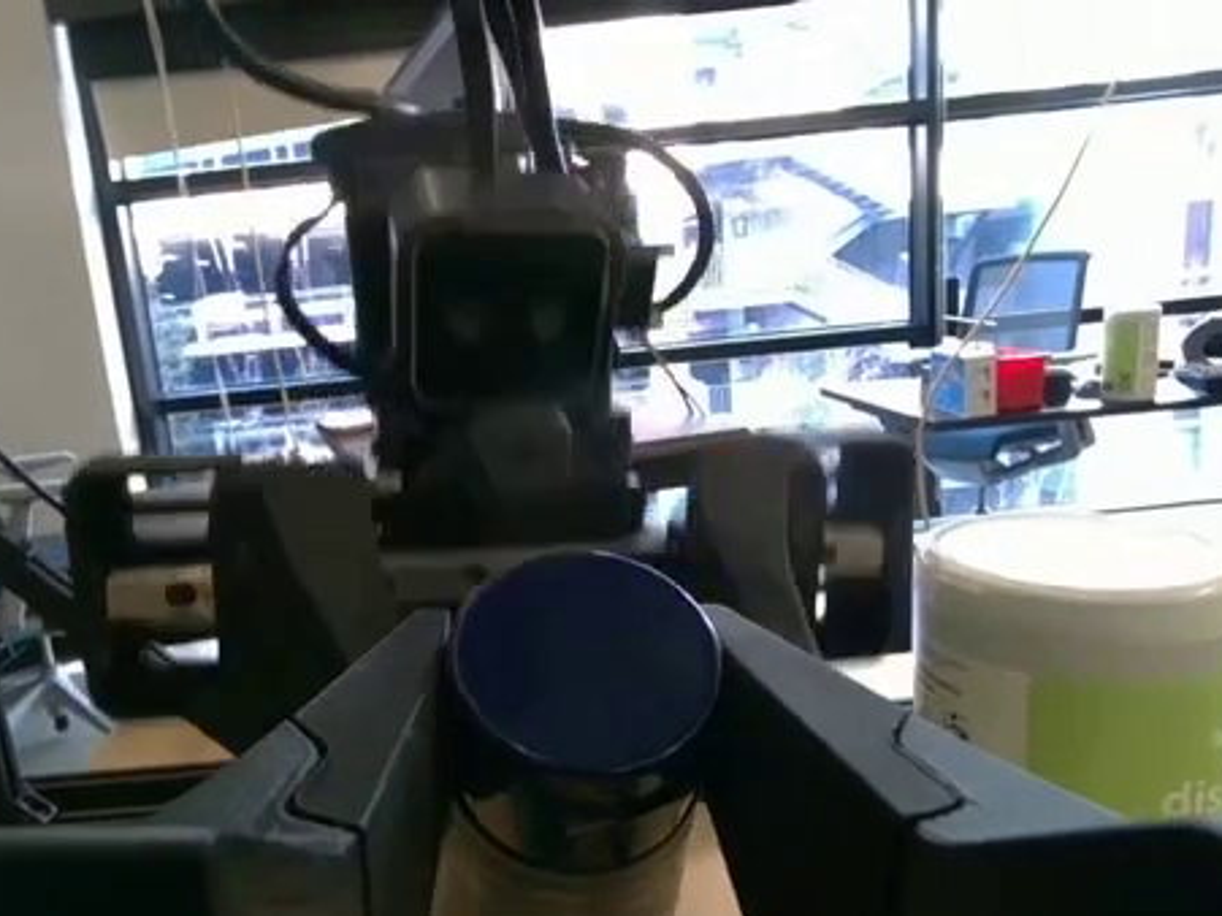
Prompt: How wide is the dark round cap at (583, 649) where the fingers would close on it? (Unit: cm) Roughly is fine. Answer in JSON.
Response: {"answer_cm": 3}

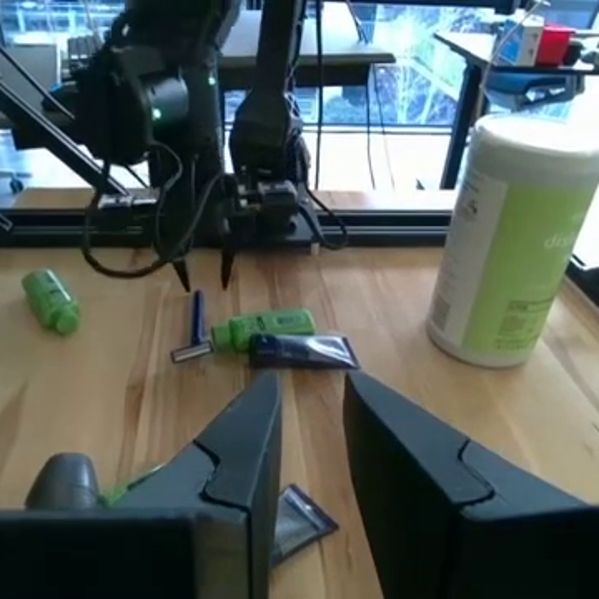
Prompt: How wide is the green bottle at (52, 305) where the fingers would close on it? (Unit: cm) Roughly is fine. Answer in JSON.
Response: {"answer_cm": 4}

